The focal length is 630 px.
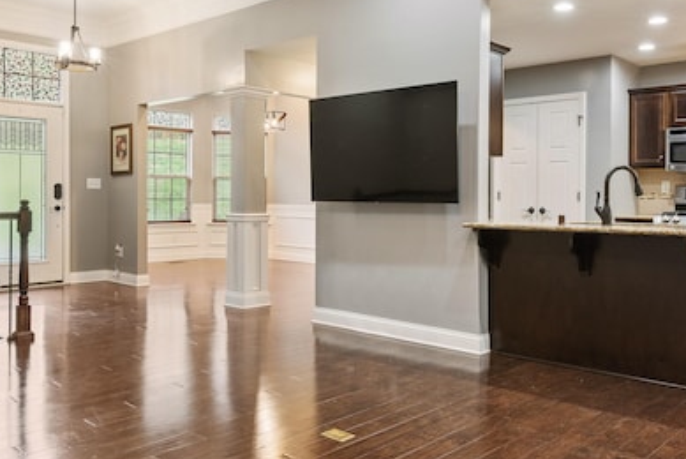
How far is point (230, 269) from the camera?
6.49 meters

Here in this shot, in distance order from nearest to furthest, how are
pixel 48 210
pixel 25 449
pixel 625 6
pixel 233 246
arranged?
pixel 25 449 → pixel 625 6 → pixel 233 246 → pixel 48 210

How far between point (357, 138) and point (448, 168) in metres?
0.93

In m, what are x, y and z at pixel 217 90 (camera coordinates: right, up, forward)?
(-1.26, 1.42, 6.47)

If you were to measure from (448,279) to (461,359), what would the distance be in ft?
1.93

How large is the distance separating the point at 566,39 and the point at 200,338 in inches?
164

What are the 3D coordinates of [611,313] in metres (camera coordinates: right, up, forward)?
(1.72, -0.53, 3.95)

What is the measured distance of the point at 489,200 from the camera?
4577mm

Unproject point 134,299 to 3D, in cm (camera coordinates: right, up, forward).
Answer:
(-219, -73, 699)

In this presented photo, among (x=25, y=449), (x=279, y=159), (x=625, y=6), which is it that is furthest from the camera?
(x=279, y=159)

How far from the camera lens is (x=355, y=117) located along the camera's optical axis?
5.07 meters

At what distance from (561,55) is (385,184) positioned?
9.29 ft

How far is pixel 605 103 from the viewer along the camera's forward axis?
6.36 metres

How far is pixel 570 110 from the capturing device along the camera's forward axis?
21.8 feet

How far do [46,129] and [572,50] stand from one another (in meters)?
6.19

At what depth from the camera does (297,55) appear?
642cm

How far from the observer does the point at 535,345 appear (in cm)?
432

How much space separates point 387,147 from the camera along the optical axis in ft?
16.0

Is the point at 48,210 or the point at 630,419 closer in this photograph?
the point at 630,419

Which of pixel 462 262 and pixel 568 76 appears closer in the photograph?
pixel 462 262

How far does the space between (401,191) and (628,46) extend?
9.92ft

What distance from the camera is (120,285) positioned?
8.02 meters

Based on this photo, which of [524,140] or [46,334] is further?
[524,140]
